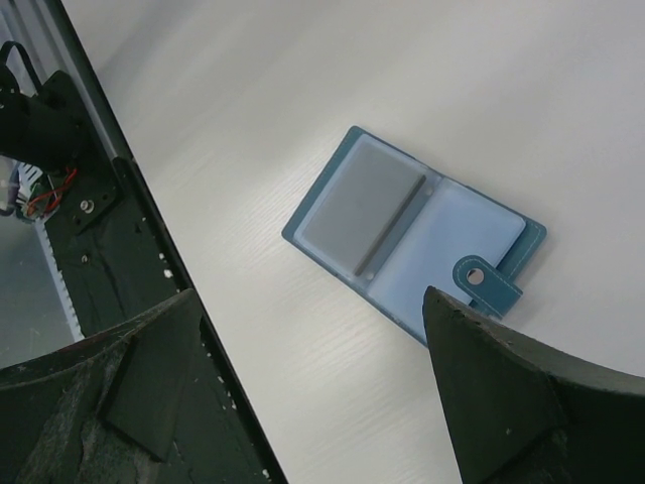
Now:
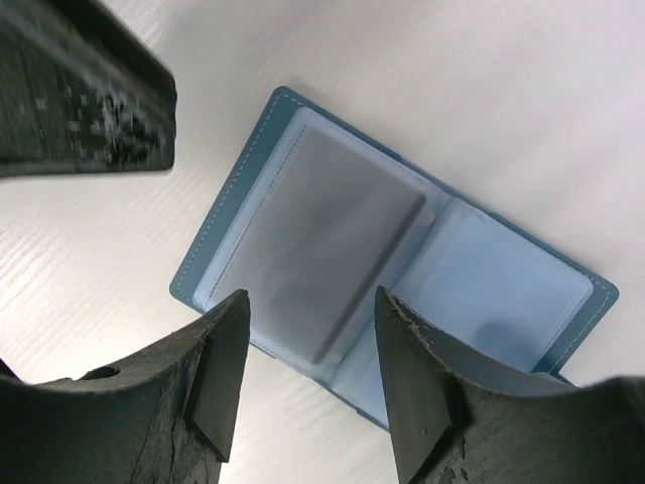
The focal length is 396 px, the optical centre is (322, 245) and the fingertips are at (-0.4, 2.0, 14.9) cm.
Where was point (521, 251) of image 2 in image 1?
[482, 205]
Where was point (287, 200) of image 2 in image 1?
[350, 181]
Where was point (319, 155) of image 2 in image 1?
[368, 157]
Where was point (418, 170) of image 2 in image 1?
[422, 163]
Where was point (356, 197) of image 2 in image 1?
[386, 178]
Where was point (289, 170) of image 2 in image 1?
[352, 165]
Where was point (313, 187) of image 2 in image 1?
[364, 173]
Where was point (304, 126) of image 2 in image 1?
[362, 143]
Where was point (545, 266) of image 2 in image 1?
[494, 211]
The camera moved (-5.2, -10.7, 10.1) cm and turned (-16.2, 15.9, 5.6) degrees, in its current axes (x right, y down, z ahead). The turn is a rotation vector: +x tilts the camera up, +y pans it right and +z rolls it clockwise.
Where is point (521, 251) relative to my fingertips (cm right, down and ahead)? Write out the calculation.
Same point in image 1: (482, 205)
Lens distortion: small
Corrected for the turn = (482, 205) rotated by (16.2, -15.9, -5.6) degrees = (361, 81)
Shift in y = 81 - 251 = -170 px
Pixels from centre = 81 - 245 = -164 px
Depth = (focal length · move down - pixels from centre · move ahead) / shift = (396 · (-10.7) - (-164) · 10.1) / (-170) = (-4237.2 - (-1656.4)) / (-170) = -2580.8 / (-170) = 15.2 cm
Right of the camera = (x - centre x) · depth / focal length = (521 - 322) · 15.2 / 396 = 7.6 cm
Down from the camera = (y - centre y) · depth / focal length = (251 - 245) · 15.2 / 396 = 0.2 cm
Offset = (right, down, depth) - fingertips = (7.6, 0.2, 15.2) - (-0.4, 2.0, 14.9) = (8.0, -1.8, 0.3) cm
Between the fingers? no
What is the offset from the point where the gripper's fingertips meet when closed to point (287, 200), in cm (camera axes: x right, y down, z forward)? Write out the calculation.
Same point in image 1: (350, 181)
Lens distortion: small
Corrected for the turn = (350, 181) rotated by (16.2, -15.9, -5.6) degrees = (222, 57)
Shift in y = 57 - 200 = -143 px
Pixels from centre = 57 - 245 = -188 px
Depth = (focal length · move down - pixels from centre · move ahead) / shift = (396 · (-10.7) - (-188) · 10.1) / (-143) = (-4237.2 - (-1898.8)) / (-143) = -2338.4 / (-143) = 16.4 cm
Right of the camera = (x - centre x) · depth / focal length = (287 - 322) · 16.4 / 396 = -1.4 cm
Down from the camera = (y - centre y) · depth / focal length = (200 - 245) · 16.4 / 396 = -1.9 cm
Offset = (right, down, depth) - fingertips = (-1.4, -1.9, 16.4) - (-0.4, 2.0, 14.9) = (-1.0, -3.9, 1.5) cm
Between the fingers? no
